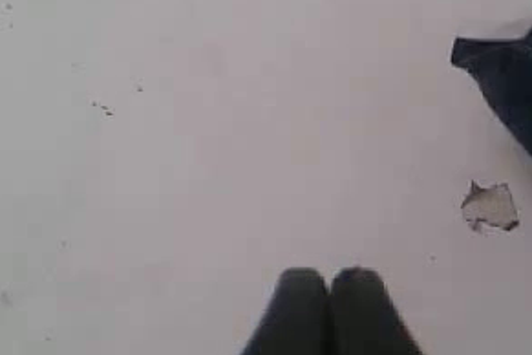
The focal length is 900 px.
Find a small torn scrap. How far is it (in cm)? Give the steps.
Pixel: (489, 207)
Edges: (461, 207), (512, 204)
Span in pixels = √((512 - 461)² + (207 - 204)²) = 51 px
Physical span ≈ 1.9 cm
Depth = focal length · physical span / span in pixels = 900 · 1.9 / 51 = 33.5 cm
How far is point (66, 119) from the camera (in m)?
0.313
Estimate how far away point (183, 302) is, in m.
0.269
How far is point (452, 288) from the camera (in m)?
0.289
